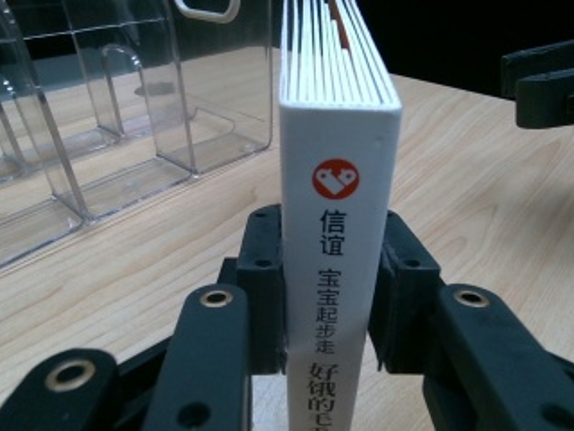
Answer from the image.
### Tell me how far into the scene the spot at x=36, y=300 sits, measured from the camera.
189 millimetres

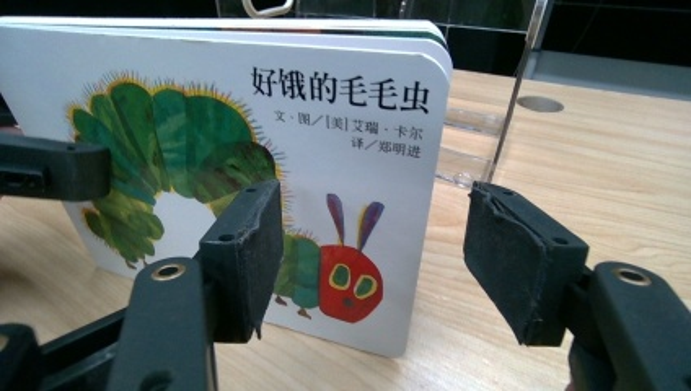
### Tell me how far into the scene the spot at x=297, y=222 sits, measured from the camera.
134 millimetres

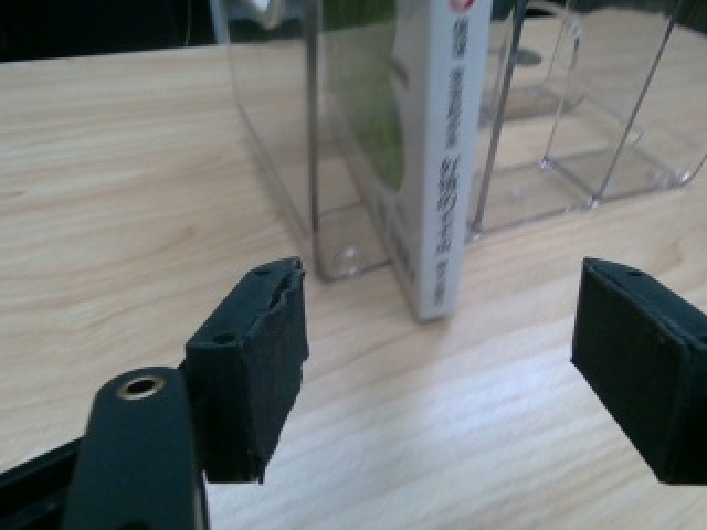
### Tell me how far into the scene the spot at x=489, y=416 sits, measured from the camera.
166 millimetres

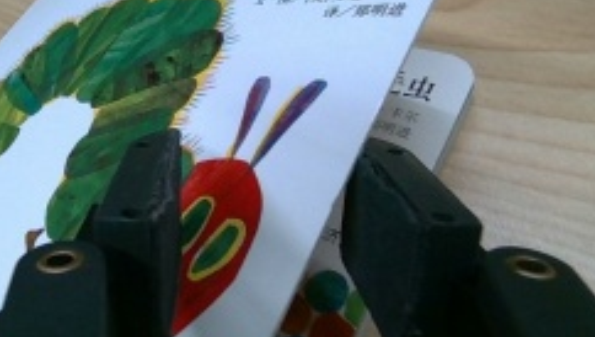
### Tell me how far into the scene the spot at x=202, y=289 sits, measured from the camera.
95 millimetres

